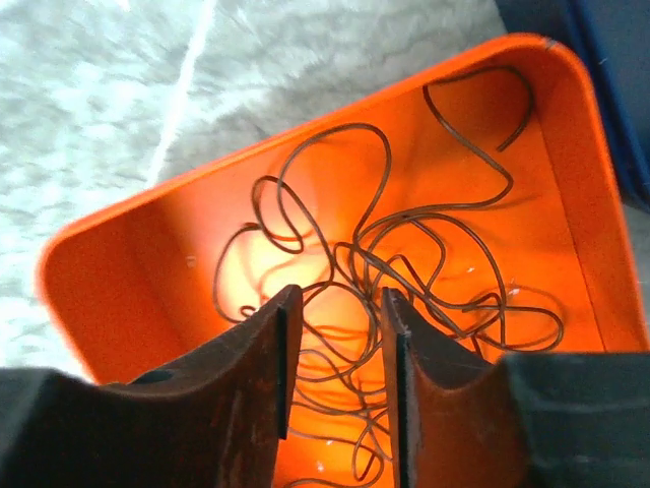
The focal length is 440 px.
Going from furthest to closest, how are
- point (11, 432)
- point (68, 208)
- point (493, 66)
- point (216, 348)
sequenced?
point (68, 208), point (493, 66), point (216, 348), point (11, 432)

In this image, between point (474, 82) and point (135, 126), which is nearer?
point (474, 82)

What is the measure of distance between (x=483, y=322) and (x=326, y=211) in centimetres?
8.6

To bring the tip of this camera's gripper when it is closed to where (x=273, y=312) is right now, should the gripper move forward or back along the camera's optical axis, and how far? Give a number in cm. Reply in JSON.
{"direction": "back", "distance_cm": 3.5}

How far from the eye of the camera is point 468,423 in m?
0.044

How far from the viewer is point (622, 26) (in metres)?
0.154

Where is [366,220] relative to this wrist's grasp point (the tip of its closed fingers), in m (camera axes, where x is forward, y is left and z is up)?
(0.039, -0.012, 0.028)

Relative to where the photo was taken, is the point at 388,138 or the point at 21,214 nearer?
the point at 388,138

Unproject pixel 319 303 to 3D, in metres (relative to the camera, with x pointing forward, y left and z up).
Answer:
(0.203, 0.002, -0.027)

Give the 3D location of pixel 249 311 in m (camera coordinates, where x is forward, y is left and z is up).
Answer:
(0.209, 0.035, -0.031)

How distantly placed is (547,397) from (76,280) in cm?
17.2

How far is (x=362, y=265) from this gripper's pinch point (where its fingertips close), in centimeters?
4.6

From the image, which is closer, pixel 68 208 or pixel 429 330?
pixel 429 330

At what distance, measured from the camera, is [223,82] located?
0.598 ft

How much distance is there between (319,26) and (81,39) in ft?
0.320

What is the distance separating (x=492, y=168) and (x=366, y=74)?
63mm

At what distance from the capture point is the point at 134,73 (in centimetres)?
18.6

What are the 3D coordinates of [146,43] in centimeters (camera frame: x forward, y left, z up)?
(18.2, 7.1, 8.1)

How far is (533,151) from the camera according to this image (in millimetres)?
170

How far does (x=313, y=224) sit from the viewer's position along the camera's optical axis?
0.629 feet

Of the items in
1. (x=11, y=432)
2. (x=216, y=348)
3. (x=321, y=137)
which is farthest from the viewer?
(x=321, y=137)

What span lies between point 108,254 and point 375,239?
0.111 meters

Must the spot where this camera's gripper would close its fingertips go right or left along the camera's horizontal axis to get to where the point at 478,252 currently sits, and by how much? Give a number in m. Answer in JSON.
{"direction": "right", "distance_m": 0.061}

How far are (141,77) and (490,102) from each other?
0.142 m

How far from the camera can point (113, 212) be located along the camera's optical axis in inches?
5.50

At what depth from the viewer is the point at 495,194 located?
0.582 feet

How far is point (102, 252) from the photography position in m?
0.183
